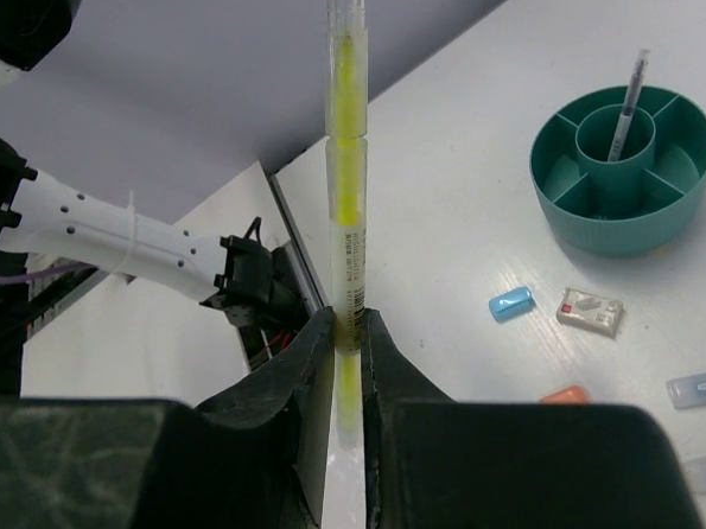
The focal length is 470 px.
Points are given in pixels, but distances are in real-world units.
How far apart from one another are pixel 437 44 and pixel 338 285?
0.731 meters

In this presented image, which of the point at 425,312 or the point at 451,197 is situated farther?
the point at 451,197

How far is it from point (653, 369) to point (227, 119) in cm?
64.0

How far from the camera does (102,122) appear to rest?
65.3 cm

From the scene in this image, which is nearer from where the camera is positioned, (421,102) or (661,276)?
(661,276)

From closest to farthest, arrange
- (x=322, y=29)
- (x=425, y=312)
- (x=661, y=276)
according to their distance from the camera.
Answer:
(x=661, y=276) < (x=425, y=312) < (x=322, y=29)

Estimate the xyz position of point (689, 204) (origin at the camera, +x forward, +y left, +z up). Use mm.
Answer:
(382, -286, 51)

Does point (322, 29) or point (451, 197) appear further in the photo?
point (322, 29)

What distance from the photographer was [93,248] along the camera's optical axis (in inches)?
16.69

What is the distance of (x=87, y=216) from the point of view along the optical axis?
0.419m

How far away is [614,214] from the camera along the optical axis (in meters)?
0.448

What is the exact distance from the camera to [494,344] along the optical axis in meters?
0.485

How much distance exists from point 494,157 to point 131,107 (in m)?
0.499

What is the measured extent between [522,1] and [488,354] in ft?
1.717

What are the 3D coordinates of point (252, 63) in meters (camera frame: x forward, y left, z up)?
(0.666, 0.144, 0.289)

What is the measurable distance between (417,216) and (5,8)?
457 mm

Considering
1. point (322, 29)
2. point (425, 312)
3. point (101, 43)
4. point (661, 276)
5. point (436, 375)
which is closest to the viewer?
point (661, 276)

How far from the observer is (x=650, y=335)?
1.373 ft

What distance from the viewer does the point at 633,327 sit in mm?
427

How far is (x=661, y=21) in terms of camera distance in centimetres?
54.3

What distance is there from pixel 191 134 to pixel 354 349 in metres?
0.692

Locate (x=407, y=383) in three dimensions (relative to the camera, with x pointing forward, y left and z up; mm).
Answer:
(87, -10, -22)

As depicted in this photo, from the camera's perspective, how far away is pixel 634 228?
0.387m
